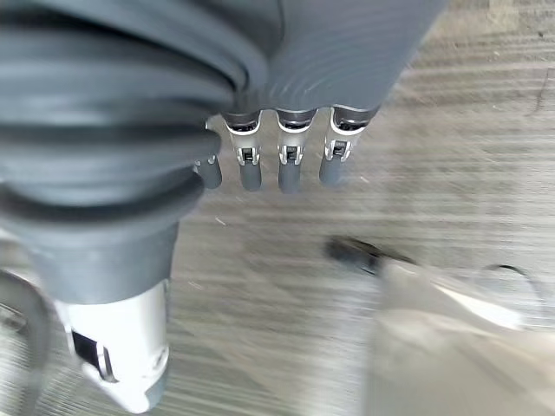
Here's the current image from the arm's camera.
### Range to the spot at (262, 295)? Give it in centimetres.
I'd estimate 68.7 cm.

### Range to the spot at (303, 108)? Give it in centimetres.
I'd estimate 9.3 cm.

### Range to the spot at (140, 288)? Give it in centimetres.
I'd estimate 6.3 cm.

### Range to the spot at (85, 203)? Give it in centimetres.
I'd estimate 5.0 cm.

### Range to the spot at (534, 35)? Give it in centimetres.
I'd estimate 49.4 cm.

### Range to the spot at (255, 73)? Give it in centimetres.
I'd estimate 7.0 cm.

